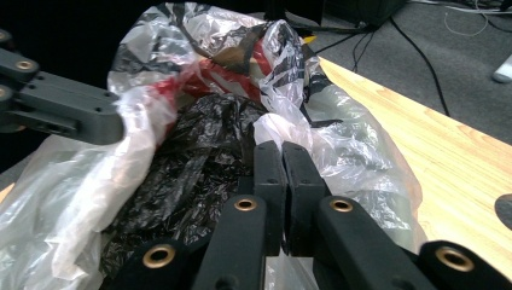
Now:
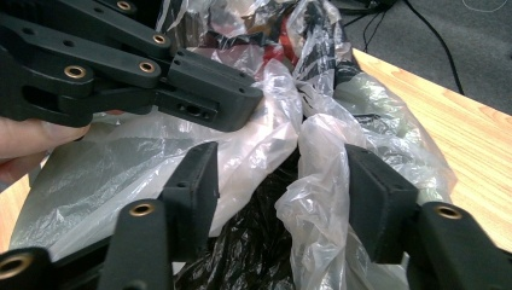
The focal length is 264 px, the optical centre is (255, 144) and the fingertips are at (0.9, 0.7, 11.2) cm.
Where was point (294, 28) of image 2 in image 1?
[269, 48]
